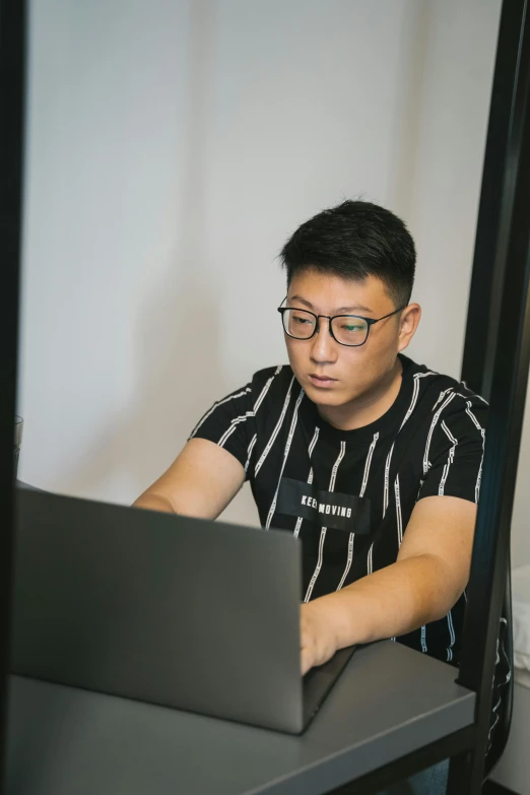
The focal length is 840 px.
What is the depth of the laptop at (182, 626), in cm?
78.8
